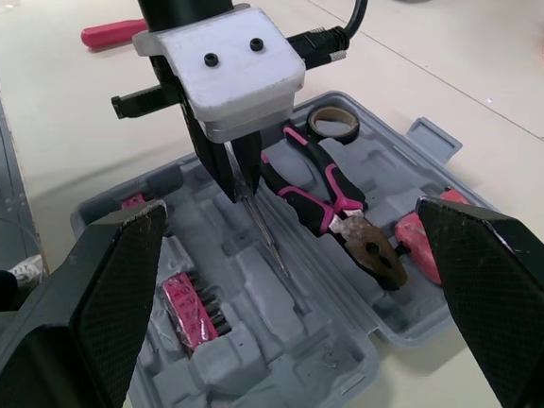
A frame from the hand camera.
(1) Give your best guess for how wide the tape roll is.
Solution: 4.4 cm.
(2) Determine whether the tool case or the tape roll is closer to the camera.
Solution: The tool case.
